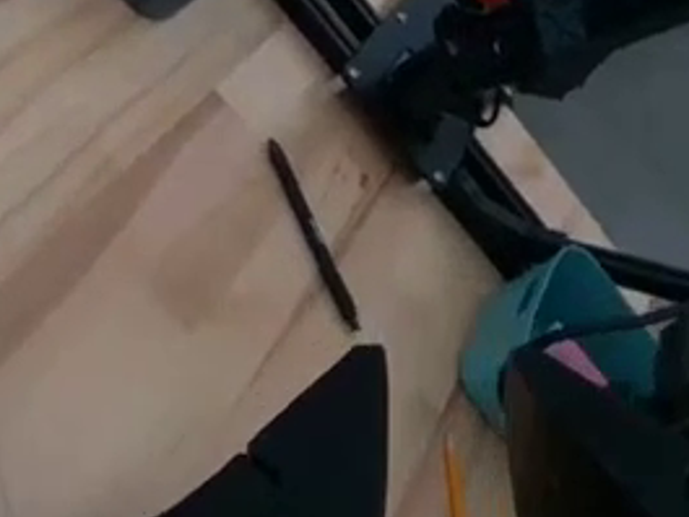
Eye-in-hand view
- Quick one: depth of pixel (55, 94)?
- 48.8 cm, roughly.
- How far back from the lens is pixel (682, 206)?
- I'd say 330.2 cm.
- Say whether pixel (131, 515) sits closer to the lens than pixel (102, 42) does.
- yes
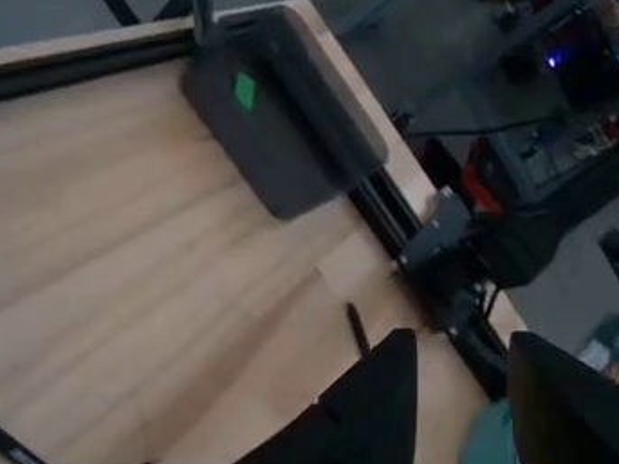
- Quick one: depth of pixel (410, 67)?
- 283.1 cm, roughly.
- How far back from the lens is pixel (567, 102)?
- I'd say 317.6 cm.
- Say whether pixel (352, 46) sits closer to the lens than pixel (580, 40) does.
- yes
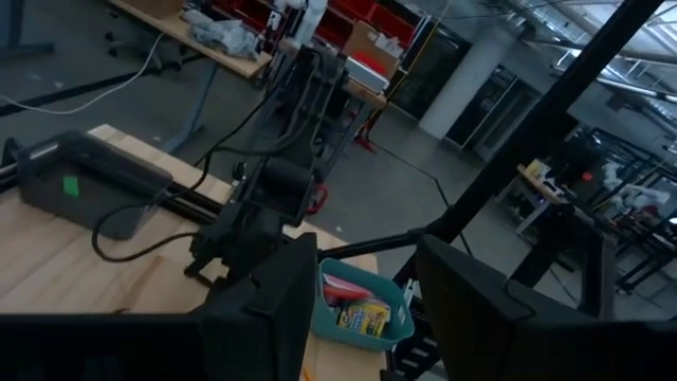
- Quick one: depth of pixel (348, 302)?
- 64.6 cm, roughly.
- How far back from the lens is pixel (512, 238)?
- I'd say 485.2 cm.
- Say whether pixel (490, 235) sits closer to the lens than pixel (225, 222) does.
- no
